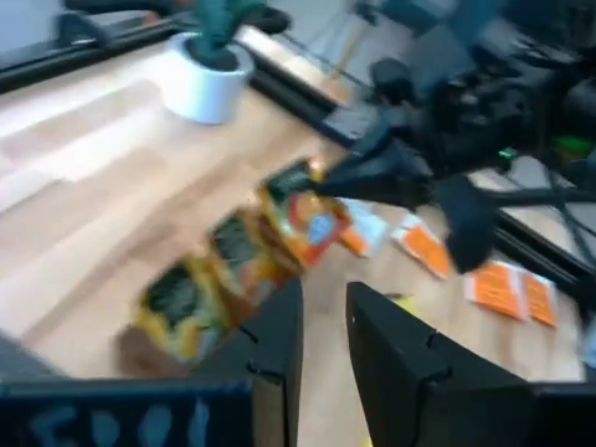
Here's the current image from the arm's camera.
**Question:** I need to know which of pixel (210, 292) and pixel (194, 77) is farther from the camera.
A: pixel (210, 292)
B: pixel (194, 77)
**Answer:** B

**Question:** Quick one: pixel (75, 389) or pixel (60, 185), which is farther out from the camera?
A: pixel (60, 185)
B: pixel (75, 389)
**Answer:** A

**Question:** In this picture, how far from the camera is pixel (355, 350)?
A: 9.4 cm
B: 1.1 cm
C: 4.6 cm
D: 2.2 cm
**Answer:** A

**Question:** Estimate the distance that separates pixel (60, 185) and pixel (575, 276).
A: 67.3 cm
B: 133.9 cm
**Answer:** A

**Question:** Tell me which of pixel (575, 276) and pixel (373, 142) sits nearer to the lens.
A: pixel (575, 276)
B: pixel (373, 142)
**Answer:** B

